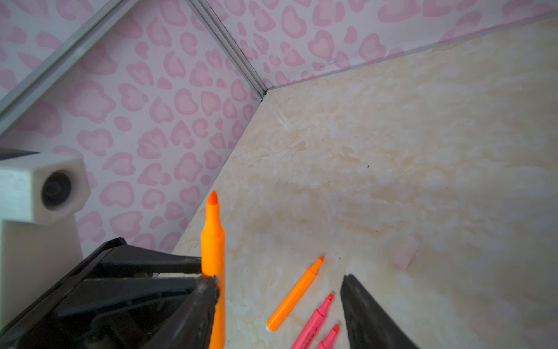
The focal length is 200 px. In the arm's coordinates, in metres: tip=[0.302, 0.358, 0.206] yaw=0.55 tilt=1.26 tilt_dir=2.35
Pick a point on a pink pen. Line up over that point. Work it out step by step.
Pink pen: at (309, 332)
Where the gripper would land: (379, 325)
Error right in the picture ≈ -0.081 m
Error up in the picture ≈ -0.003 m
Picture right, in the arm's axes = (cos(yaw), sin(yaw)) = (cos(0.55), sin(0.55)) = (0.853, 0.523)
Picture up, in the arm's axes = (-sin(yaw), cos(yaw)) = (-0.523, 0.853)
Move = error right × picture right + error up × picture up = -0.081 × (0.853, 0.523) + (-0.003) × (-0.523, 0.853) = (-0.068, -0.045) m
Target = tip + move = (0.302, 0.358) + (-0.068, -0.045) = (0.234, 0.313) m
Length of the move = √((-0.068)² + (-0.045)²) = 0.082 m
Lined up to begin with (within 0.02 m)? 0.082 ≥ 0.02, so no
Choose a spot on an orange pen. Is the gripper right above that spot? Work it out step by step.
Orange pen: at (276, 320)
Where the gripper would land: (379, 325)
Error right in the picture ≈ -0.130 m
Error up in the picture ≈ 0.012 m
Picture right, in the arm's axes = (cos(yaw), sin(yaw)) = (cos(0.55), sin(0.55)) = (0.853, 0.523)
Picture up, in the arm's axes = (-sin(yaw), cos(yaw)) = (-0.523, 0.853)
Move = error right × picture right + error up × picture up = -0.130 × (0.853, 0.523) + 0.012 × (-0.523, 0.853) = (-0.117, -0.058) m
Target = tip + move = (0.302, 0.358) + (-0.117, -0.058) = (0.185, 0.300) m
Length of the move = √((-0.117)² + (-0.058)²) = 0.131 m
Lined up (within 0.02 m)? 0.131 ≥ 0.02, so no
